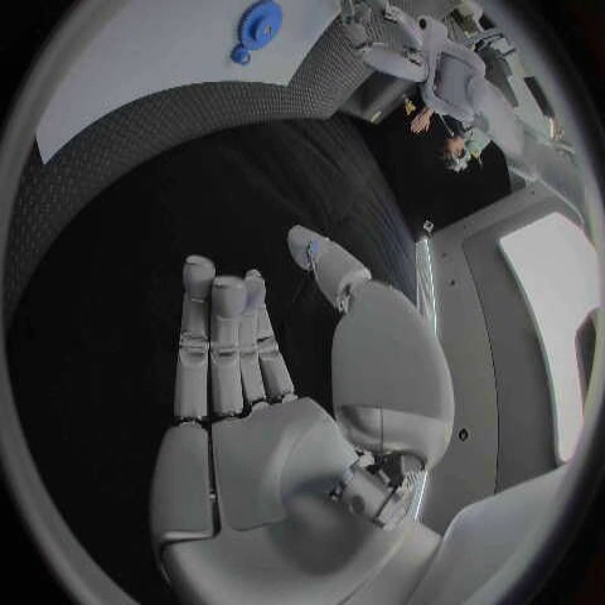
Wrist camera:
Query: For this image, determine the depth of pixel (250, 117). In inches, please.
Result: 10.5
